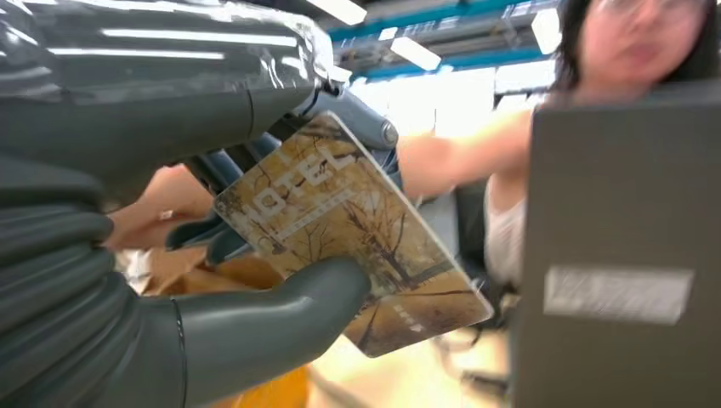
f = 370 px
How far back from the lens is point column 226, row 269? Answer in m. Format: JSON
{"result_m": 0.292}

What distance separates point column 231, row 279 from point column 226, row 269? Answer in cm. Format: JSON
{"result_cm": 0.9}

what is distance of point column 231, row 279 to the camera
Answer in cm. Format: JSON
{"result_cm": 29.2}

